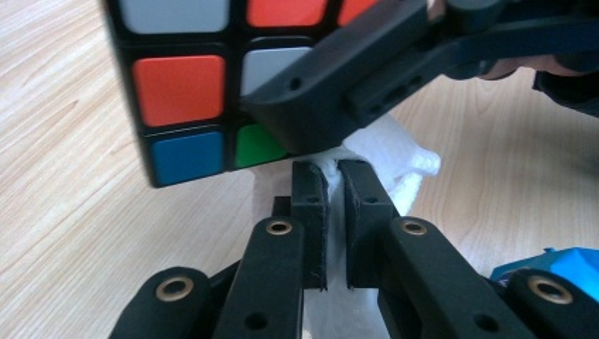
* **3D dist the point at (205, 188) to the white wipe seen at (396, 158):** 13 cm
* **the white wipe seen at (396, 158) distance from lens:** 12 cm
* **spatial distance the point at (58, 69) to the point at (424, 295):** 30 cm
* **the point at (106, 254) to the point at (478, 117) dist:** 28 cm
